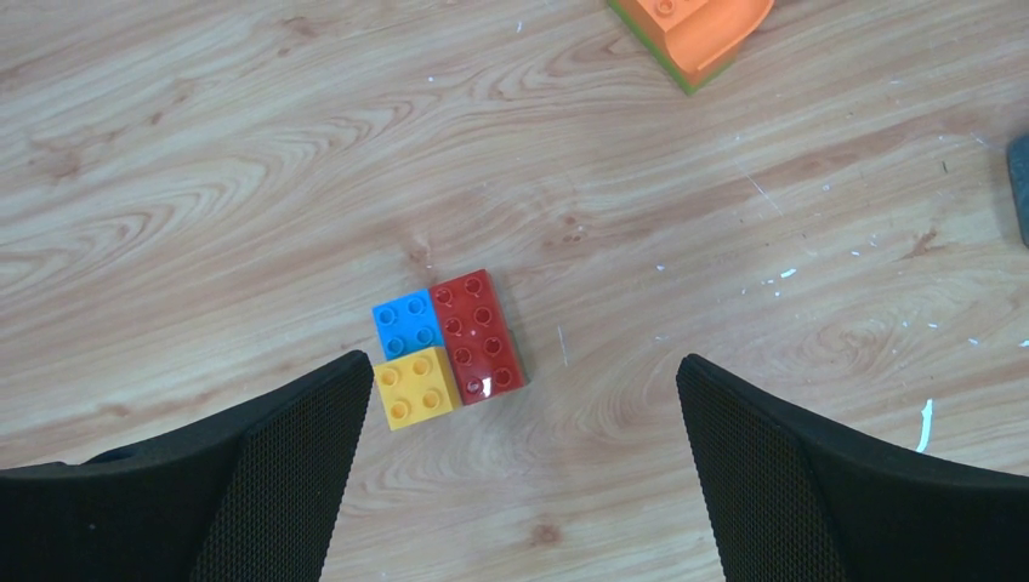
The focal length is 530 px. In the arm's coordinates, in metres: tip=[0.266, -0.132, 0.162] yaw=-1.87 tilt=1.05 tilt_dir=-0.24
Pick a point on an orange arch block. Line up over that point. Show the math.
Orange arch block: pixel (691, 30)
Going straight down, the gripper lands at: (552, 375)
Error right in the image ≈ 0.078 m
Error up in the image ≈ 0.188 m
Image right, in the arm's axes = (cos(yaw), sin(yaw)) = (cos(-1.87), sin(-1.87)) = (-0.295, -0.956)
Image up, in the arm's axes = (-sin(yaw), cos(yaw)) = (0.956, -0.295)
Move = error right × image right + error up × image up = 0.078 × (-0.295, -0.956) + 0.188 × (0.956, -0.295) = (0.157, -0.130) m
Target = tip + move = (0.266, -0.132) + (0.157, -0.130) = (0.423, -0.262) m
Distance to move = √(0.157² + (-0.130)²) = 0.204 m
Lined up before the move (within 0.02 m)? 0.204 ≥ 0.02, so no
